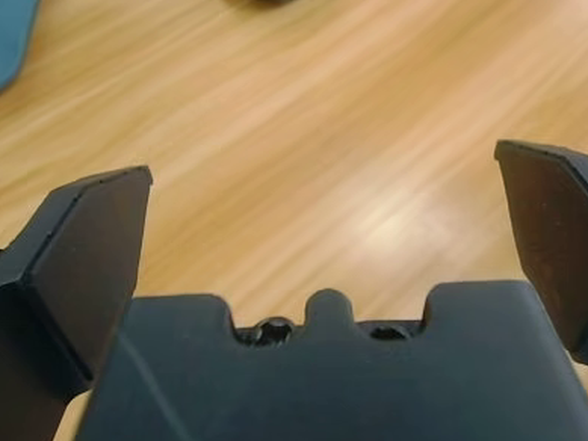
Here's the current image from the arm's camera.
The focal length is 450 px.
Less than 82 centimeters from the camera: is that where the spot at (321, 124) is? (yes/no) yes
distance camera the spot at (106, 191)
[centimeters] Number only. 10.2
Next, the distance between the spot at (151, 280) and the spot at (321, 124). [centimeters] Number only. 16.8
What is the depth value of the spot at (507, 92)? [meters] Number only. 0.373
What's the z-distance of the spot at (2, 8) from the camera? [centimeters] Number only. 34.2
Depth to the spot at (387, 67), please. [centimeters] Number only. 36.6
